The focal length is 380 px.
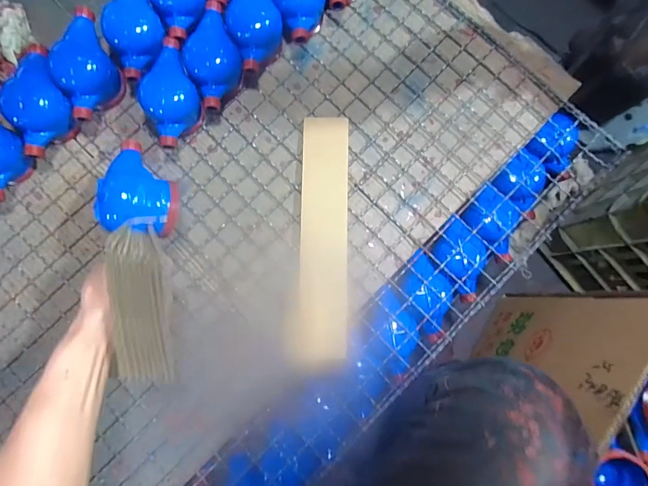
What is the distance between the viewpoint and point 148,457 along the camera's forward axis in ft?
1.778

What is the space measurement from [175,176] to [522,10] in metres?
0.846

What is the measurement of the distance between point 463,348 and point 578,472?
0.451m

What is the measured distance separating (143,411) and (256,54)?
0.557 metres

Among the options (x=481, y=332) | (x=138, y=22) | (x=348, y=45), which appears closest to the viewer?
(x=138, y=22)

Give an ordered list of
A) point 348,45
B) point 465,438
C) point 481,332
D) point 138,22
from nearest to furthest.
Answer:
point 465,438 → point 138,22 → point 348,45 → point 481,332

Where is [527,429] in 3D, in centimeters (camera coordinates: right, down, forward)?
(14.9, 13.7, 27.6)

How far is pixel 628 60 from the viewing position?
0.568 meters

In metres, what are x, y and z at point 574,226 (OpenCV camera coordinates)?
(0.432, -0.029, 0.650)

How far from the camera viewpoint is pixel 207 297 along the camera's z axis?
1.901 feet

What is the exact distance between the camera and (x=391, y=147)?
60.0cm

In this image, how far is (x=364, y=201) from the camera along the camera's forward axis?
59.1cm

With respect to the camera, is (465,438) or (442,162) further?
(442,162)

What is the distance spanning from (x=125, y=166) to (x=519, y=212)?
0.561 m

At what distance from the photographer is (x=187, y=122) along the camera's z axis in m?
0.566

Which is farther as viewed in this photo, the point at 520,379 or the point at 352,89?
the point at 352,89

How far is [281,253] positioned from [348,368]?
7.83 inches

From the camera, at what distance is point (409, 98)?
605 mm

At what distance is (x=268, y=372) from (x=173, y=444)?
17.0 cm

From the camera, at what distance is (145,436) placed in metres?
0.548

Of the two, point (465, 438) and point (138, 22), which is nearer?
point (465, 438)

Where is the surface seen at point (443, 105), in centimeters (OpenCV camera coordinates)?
(19.1, -21.9, 60.1)

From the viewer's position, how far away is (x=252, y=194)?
23.38 inches
